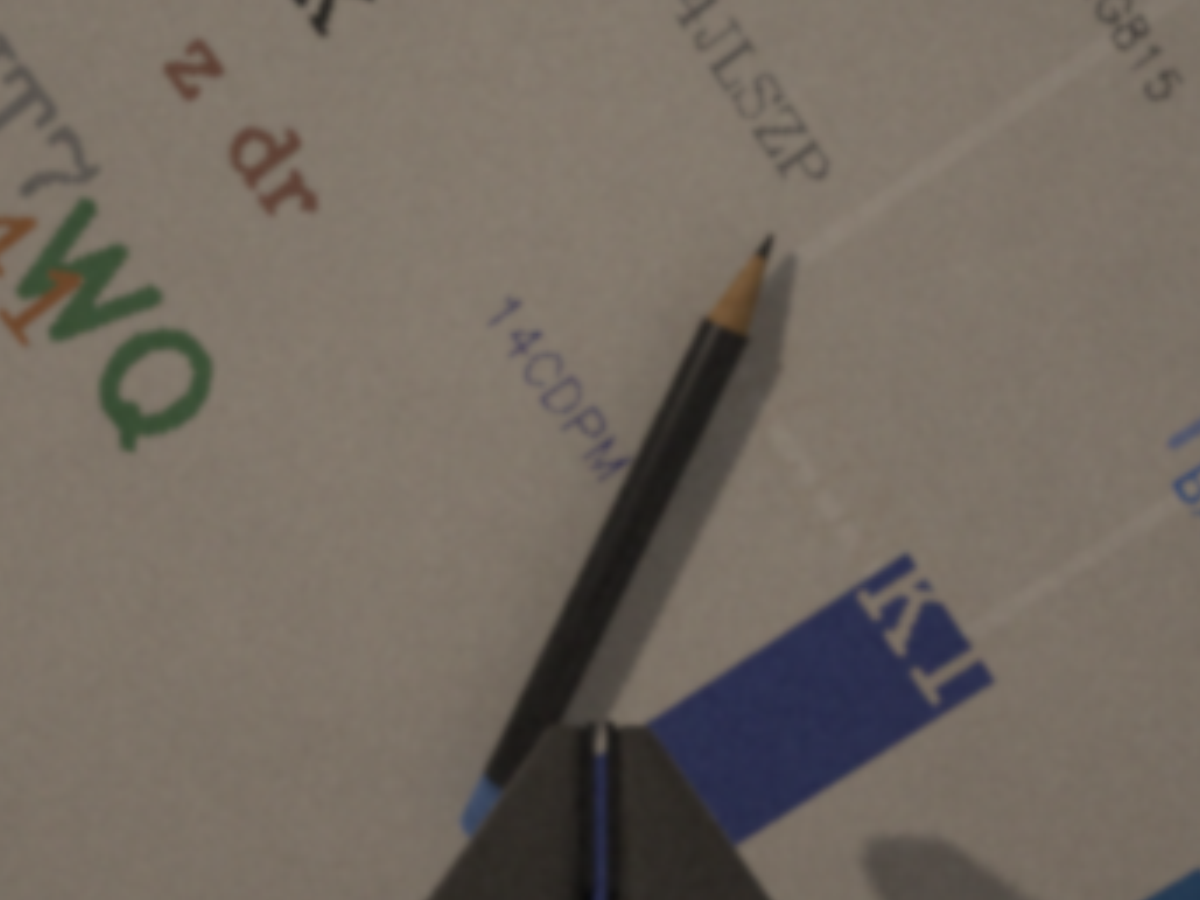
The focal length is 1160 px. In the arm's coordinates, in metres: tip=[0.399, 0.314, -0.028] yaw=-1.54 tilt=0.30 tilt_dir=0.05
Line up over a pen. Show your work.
Pen: pixel (624, 534)
Going straight down, the gripper lands at: (603, 633)
Offset right in the picture ≈ 0.002 m
Offset up in the picture ≈ 0.015 m
Picture right, in the arm's axes = (cos(yaw), sin(yaw)) = (cos(-1.54), sin(-1.54)) = (0.031, -1.000)
Picture up, in the arm's axes = (-sin(yaw), cos(yaw)) = (1.000, 0.031)
Move = offset right × picture right + offset up × picture up = 0.002 × (0.031, -1.000) + 0.015 × (1.000, 0.031) = (0.015, -0.002) m
New position = tip + move = (0.399, 0.314) + (0.015, -0.002) = (0.414, 0.312) m
Length of the move = √(0.015² + (-0.002)²) = 0.015 m
Lined up before the move (within 0.02 m)? 0.015 < 0.02, so yes
